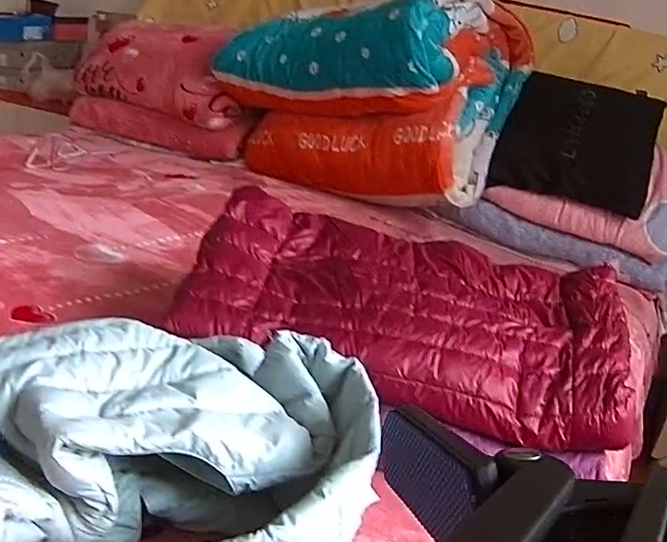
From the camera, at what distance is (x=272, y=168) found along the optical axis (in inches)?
65.75

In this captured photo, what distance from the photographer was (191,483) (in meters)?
0.51

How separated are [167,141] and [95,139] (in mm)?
238

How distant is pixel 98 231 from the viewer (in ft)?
3.68

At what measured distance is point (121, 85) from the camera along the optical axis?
74.09 inches

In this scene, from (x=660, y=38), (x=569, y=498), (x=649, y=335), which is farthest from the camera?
(x=660, y=38)

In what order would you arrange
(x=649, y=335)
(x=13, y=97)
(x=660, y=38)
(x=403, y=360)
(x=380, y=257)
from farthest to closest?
(x=13, y=97) → (x=660, y=38) → (x=649, y=335) → (x=380, y=257) → (x=403, y=360)

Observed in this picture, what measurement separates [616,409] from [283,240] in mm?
397

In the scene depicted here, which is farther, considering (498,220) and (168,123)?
(168,123)

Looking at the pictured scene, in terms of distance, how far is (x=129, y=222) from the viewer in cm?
119.6

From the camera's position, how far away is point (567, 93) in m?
1.54

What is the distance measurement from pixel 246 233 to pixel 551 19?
4.338 feet

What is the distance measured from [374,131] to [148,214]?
1.674 ft

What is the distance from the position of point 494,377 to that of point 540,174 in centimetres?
91.4

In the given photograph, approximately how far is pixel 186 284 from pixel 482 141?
985mm

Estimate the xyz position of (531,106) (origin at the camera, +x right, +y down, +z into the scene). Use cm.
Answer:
(45.4, -36.3, 155.2)

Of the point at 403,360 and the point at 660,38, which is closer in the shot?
the point at 403,360

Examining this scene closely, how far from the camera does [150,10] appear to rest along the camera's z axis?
7.604 feet

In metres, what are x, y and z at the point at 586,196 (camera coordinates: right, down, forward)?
(0.527, -0.148, 1.421)

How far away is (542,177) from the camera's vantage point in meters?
1.46

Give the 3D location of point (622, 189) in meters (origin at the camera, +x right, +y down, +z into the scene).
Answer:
(0.609, -0.165, 1.415)

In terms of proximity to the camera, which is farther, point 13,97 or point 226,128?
point 13,97

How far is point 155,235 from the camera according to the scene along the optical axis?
115.8cm
